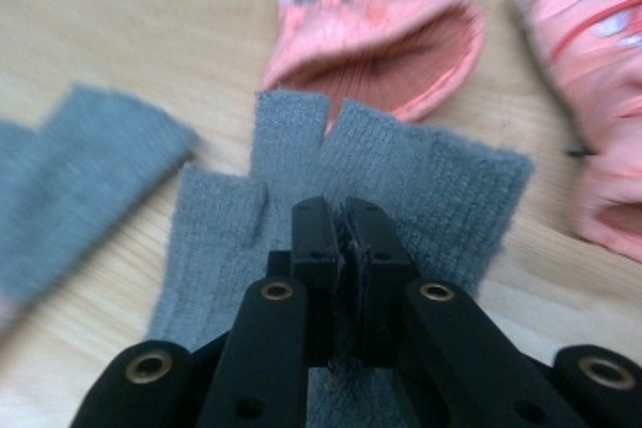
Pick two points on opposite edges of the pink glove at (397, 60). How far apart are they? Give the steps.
Real size: about 8.8 cm
Opposite edges: (270, 60), (475, 60)
Apparent size = 475 - 270 = 205 px
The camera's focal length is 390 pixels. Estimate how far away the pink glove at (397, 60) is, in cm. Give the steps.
Depth = focal length * real size / apparent size = 390 * 8.8 / 205 = 16.7 cm
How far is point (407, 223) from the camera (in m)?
0.096
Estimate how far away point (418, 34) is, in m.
0.163
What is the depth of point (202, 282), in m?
0.131
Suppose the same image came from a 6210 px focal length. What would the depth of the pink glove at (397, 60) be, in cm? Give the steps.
Depth = focal length * real size / apparent size = 6210 * 8.8 / 205 = 266.6 cm
